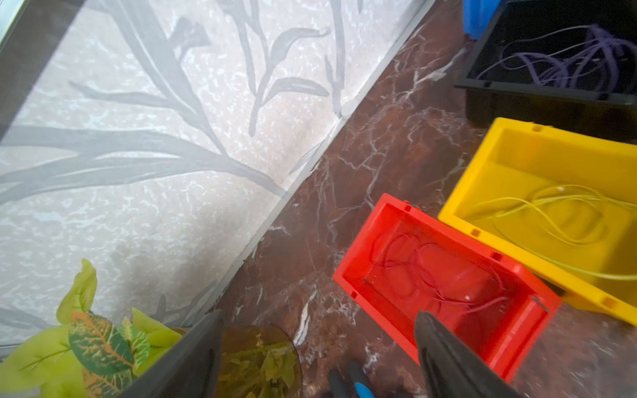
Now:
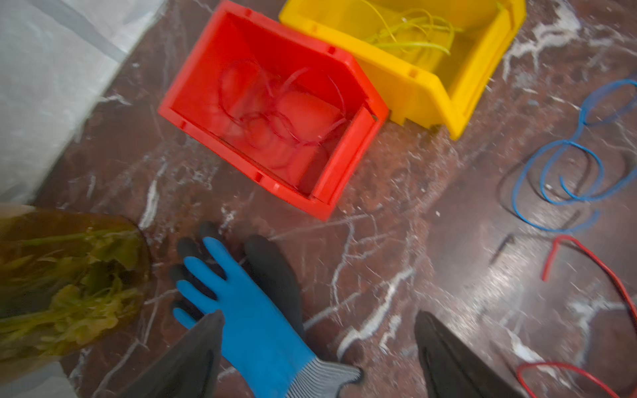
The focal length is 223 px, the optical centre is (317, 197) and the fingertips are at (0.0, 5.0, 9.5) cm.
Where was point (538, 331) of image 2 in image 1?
out of view
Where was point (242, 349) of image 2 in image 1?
out of view
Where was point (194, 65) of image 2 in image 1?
[361, 243]
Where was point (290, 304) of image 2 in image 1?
out of view
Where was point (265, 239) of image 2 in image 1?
[411, 396]
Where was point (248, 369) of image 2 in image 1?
out of view
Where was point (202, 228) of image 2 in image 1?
[351, 367]
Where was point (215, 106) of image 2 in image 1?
[369, 263]
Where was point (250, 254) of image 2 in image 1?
out of view
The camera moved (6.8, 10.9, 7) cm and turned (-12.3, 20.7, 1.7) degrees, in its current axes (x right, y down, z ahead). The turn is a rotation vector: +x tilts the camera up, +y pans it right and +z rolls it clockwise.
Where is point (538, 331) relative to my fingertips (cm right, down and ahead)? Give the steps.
Match in image 1: out of view, so can't triangulate
Depth ~ 19.4 cm
Right of the camera ~ 19.3 cm
Down from the camera ~ 11.0 cm
Offset = (right, down, depth) - fingertips = (19.3, 11.0, 19.4) - (0.0, 5.0, 9.5) = (19.3, 6.0, 9.9) cm
Between the fingers? no
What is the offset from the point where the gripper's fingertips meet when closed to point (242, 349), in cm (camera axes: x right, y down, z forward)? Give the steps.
Match in image 1: out of view, so can't triangulate
Depth ~ 22.3 cm
Right of the camera ~ -7.5 cm
Down from the camera ~ 14.2 cm
Offset = (right, down, depth) - fingertips = (-7.5, 14.2, 22.3) - (0.0, 5.0, 9.5) = (-7.5, 9.2, 12.8) cm
Between the fingers? no
